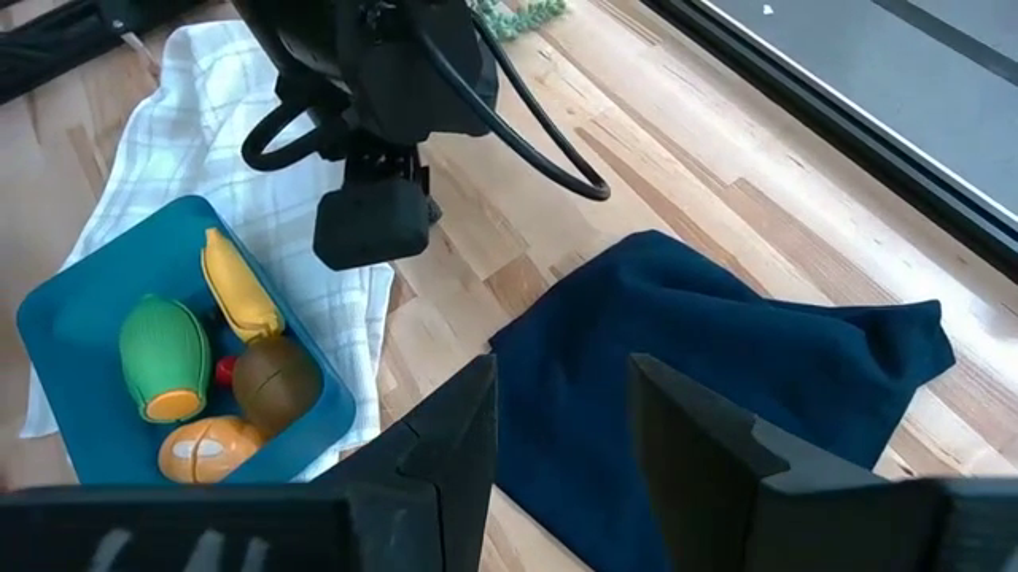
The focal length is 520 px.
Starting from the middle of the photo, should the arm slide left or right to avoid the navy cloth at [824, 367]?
left
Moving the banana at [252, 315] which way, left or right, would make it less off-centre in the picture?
right
